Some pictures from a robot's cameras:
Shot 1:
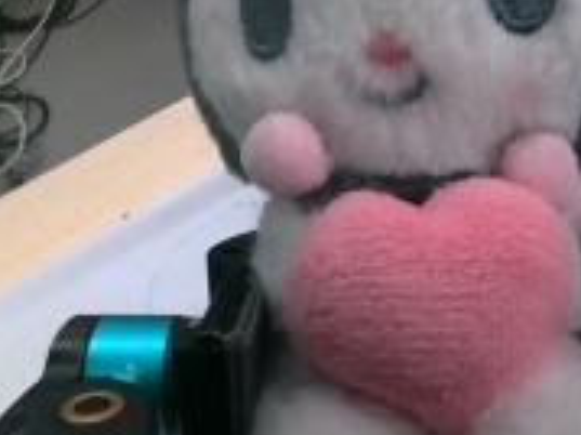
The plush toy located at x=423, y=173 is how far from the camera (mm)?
78
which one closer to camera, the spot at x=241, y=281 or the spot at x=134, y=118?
spot at x=241, y=281
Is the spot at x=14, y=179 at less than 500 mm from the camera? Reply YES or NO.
NO
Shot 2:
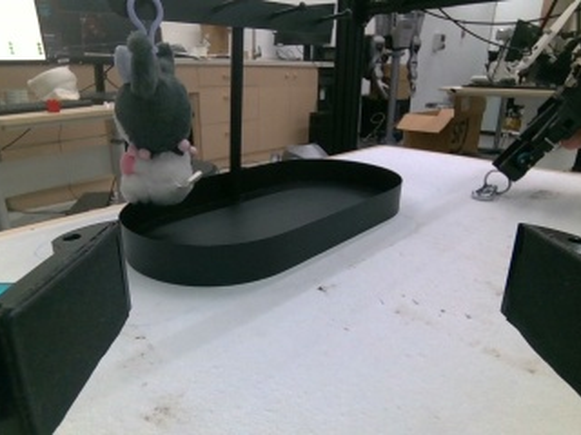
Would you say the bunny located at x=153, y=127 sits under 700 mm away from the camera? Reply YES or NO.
YES
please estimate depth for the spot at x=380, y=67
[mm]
3323
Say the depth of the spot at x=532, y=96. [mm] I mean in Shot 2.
1720
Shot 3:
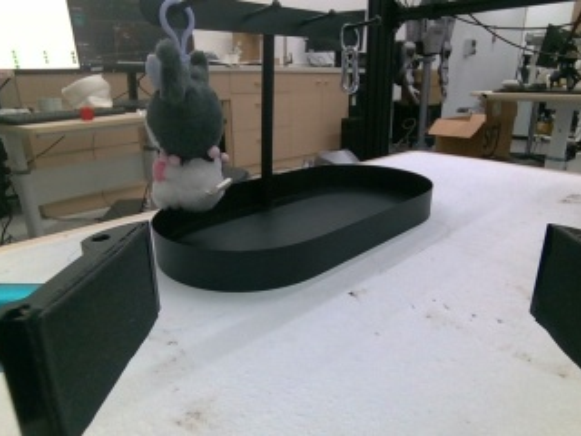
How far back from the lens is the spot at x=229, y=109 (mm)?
2857
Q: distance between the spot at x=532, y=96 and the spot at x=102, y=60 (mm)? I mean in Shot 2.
1901
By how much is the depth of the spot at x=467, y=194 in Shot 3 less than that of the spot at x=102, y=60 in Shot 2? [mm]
1271
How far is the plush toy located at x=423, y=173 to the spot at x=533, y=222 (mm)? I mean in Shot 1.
14
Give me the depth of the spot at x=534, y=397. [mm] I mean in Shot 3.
171
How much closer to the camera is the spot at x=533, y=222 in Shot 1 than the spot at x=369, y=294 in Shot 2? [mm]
186
